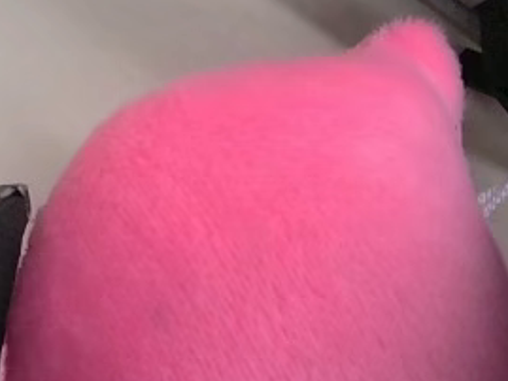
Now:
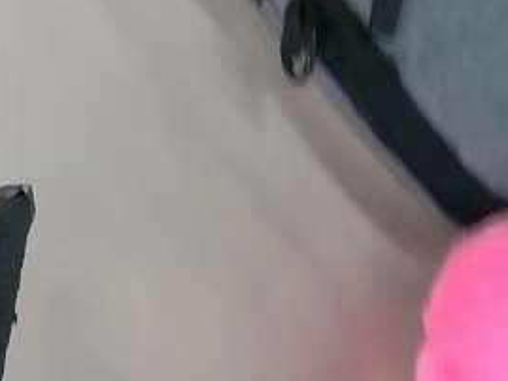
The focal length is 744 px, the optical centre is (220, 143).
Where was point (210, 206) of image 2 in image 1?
hidden
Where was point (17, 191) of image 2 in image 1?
on the gripper
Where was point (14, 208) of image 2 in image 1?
on the gripper
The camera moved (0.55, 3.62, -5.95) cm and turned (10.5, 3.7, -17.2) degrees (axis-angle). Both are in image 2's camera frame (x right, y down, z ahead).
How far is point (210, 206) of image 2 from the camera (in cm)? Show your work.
In image 1: hidden, so can't triangulate
Depth by eye ≈ 20.3 cm
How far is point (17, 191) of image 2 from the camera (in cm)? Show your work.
In image 1: it moves with the camera, so can't triangulate
Depth by eye ≈ 9.8 cm
